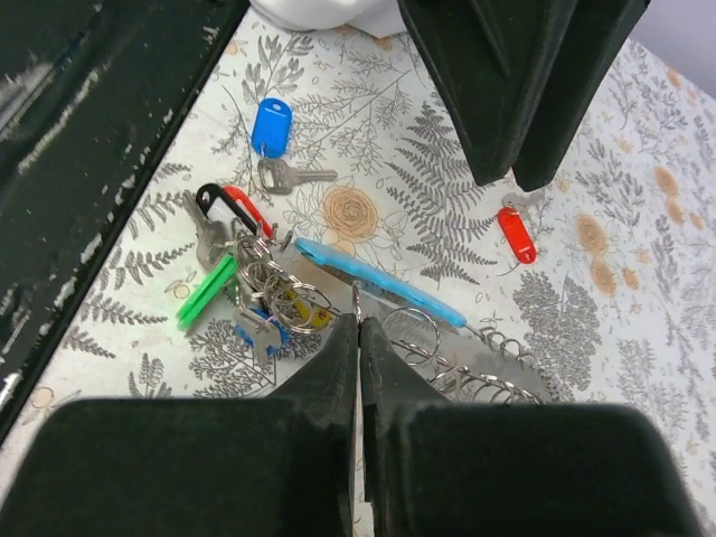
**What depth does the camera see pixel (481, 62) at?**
Approximately 147 millimeters.

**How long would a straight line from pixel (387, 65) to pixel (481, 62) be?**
Approximately 226 millimeters.

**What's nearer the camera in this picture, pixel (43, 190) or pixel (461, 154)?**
Pixel (43, 190).

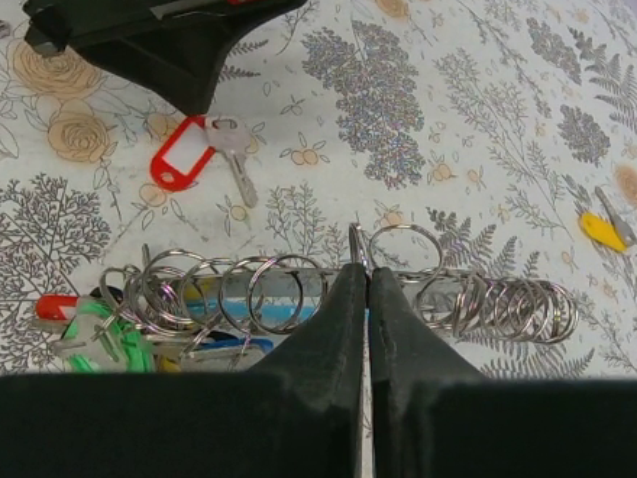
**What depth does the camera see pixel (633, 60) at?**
Approximately 537 millimeters.

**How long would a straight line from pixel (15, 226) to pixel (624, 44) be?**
Approximately 565 millimeters.

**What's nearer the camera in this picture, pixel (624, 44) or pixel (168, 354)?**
Pixel (168, 354).

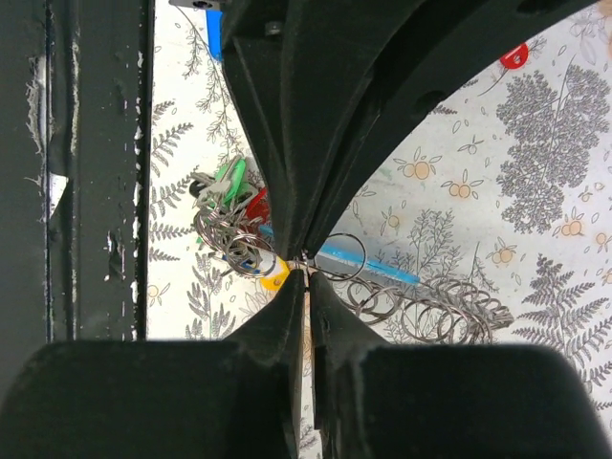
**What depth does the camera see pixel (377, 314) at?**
Approximately 281 millimeters.

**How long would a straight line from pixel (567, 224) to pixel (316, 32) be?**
Approximately 300 millimeters.

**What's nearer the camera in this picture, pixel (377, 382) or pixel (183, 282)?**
Pixel (377, 382).

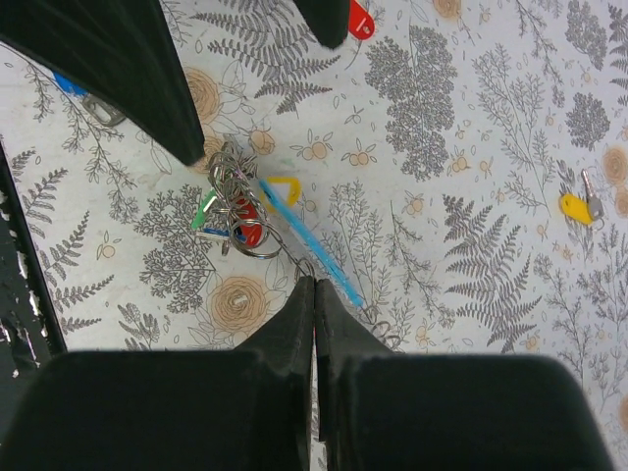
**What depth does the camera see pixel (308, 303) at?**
Approximately 114 millimeters.

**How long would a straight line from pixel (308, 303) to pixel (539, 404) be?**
Approximately 86 millimeters.

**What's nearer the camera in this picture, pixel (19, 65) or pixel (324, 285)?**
Pixel (324, 285).

